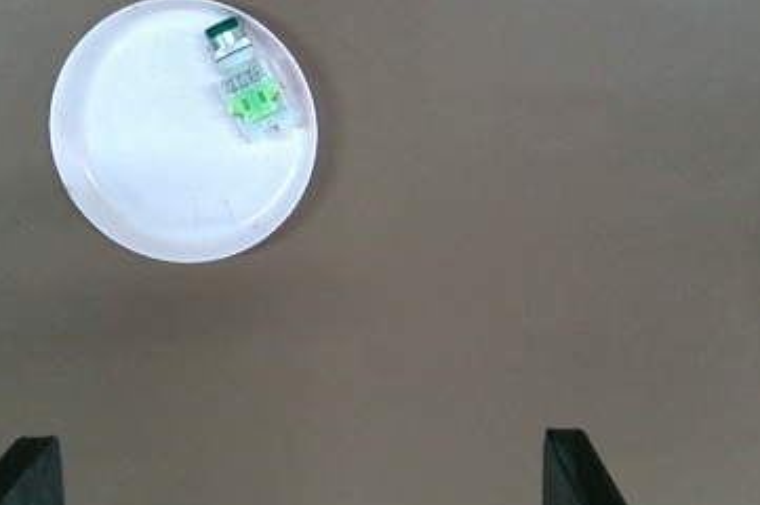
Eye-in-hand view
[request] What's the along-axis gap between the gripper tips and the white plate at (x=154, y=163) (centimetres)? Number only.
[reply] 41.6
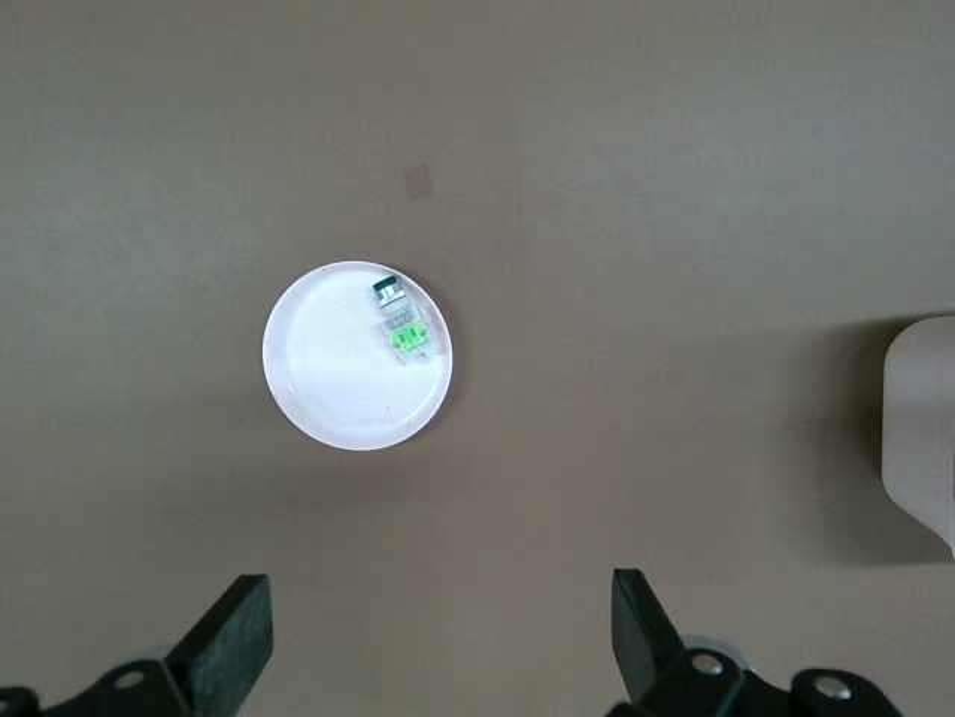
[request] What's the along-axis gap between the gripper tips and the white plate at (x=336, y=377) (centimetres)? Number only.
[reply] 41.5
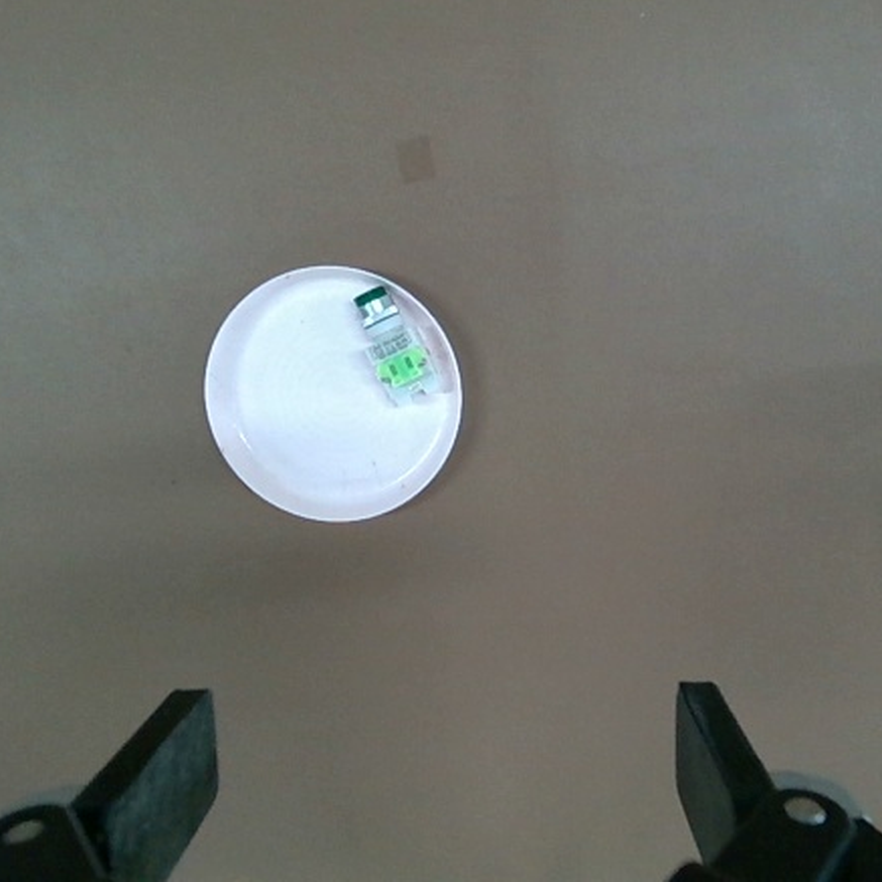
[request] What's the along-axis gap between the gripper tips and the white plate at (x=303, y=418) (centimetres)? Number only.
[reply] 41.5
